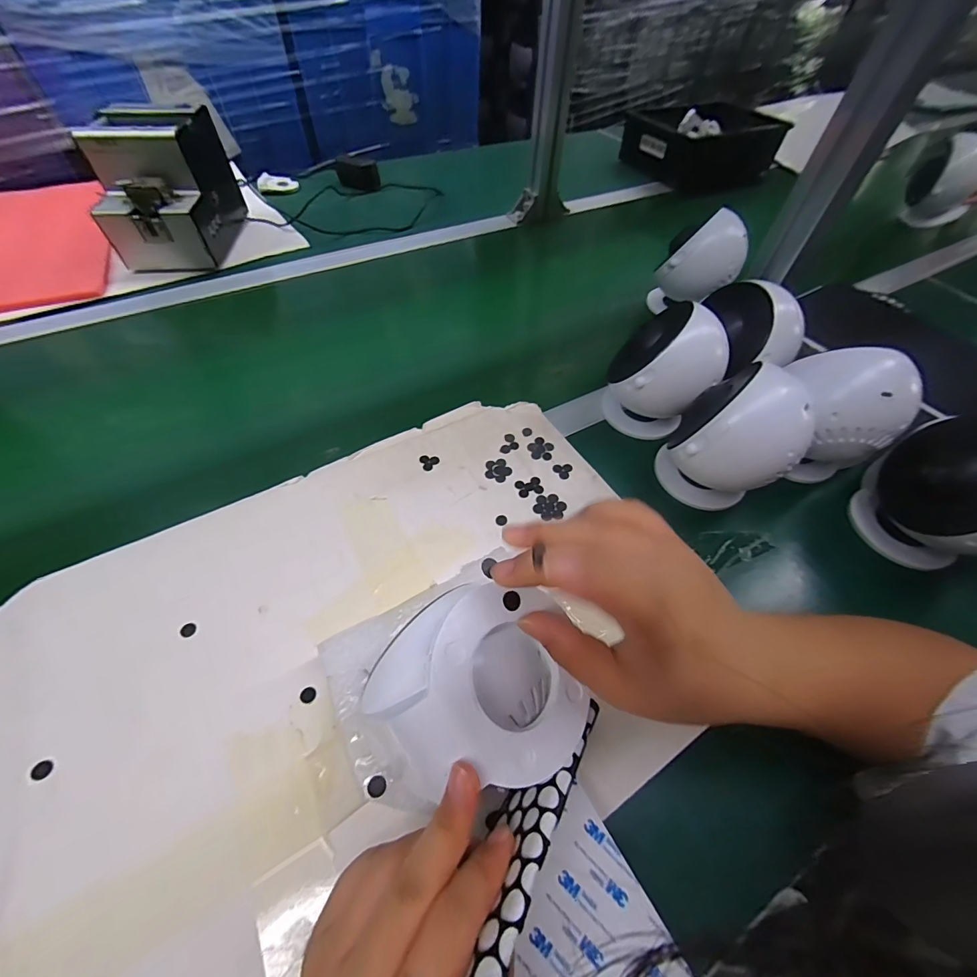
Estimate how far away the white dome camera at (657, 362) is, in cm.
41.1
